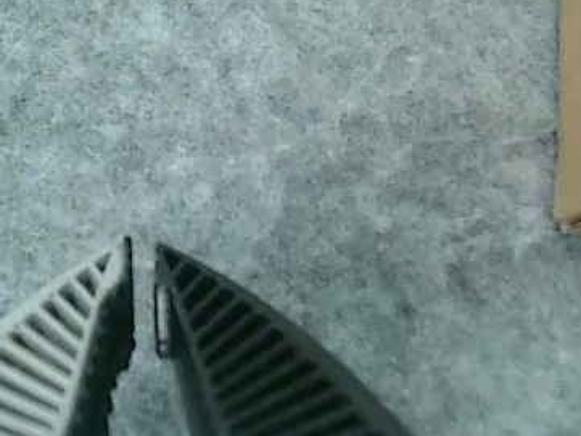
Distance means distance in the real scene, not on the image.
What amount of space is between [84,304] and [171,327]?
0.050ft

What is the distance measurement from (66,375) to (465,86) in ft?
0.452

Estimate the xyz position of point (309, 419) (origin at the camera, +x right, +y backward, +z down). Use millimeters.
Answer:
(2, -95, 25)

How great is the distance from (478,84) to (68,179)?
0.364ft

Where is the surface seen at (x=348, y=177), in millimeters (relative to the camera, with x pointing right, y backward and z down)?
(14, -183, -10)

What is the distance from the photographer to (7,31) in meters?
0.170

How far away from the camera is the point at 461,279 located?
0.602ft

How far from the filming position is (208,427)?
0.097 metres

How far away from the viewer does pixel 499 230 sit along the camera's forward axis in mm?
190

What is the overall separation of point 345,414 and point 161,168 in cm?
9.3

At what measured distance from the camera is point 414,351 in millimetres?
176

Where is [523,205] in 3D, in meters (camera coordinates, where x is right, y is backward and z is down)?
(0.059, -0.194, -0.004)

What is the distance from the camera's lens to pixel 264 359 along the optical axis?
0.105 metres

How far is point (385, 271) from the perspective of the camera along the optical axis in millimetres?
179

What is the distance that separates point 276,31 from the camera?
188mm

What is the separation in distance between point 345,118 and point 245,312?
84mm

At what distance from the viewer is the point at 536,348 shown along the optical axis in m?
0.184

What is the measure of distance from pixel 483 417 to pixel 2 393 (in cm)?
11.8

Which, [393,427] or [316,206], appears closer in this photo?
[393,427]

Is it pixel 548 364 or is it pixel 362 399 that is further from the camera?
pixel 548 364

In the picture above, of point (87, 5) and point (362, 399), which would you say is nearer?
point (362, 399)
